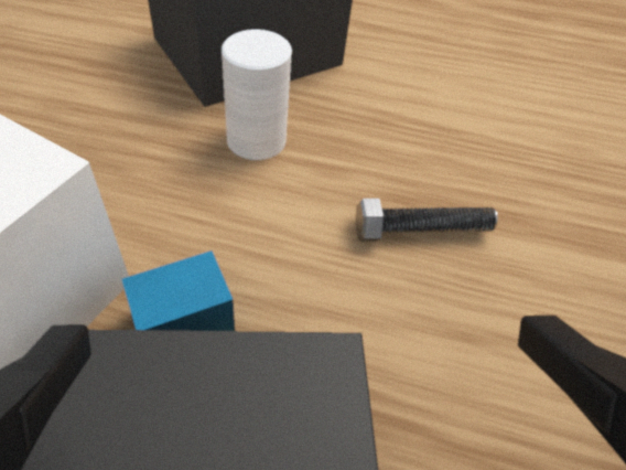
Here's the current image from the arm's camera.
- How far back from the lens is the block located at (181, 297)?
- 7.4 inches
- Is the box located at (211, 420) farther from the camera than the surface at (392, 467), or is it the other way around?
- The surface at (392, 467)
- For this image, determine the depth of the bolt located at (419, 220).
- 9.4 inches
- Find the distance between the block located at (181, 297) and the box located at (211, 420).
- 2.0 inches
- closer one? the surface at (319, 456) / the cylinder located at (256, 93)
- The surface at (319, 456)
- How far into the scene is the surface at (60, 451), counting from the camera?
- 5.7 inches
